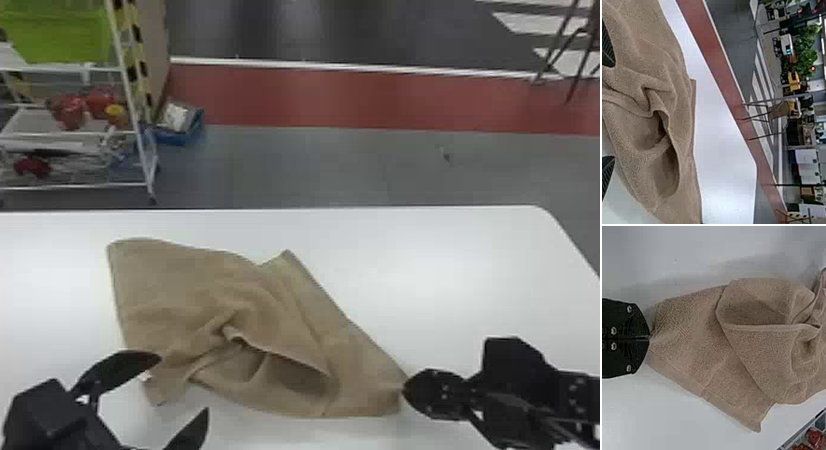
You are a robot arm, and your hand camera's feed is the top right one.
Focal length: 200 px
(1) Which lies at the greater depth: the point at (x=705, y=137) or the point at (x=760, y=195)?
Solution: The point at (x=760, y=195), by depth.
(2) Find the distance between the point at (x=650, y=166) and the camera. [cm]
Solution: 26.7 cm from the camera.
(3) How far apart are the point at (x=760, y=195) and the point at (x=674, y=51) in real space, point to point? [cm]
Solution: 422.3 cm
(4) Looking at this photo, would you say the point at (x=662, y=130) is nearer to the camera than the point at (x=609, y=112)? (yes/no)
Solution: no
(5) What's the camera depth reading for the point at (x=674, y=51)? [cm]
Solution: Roughly 37.4 cm.
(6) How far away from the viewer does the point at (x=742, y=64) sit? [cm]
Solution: 425.1 cm, roughly.
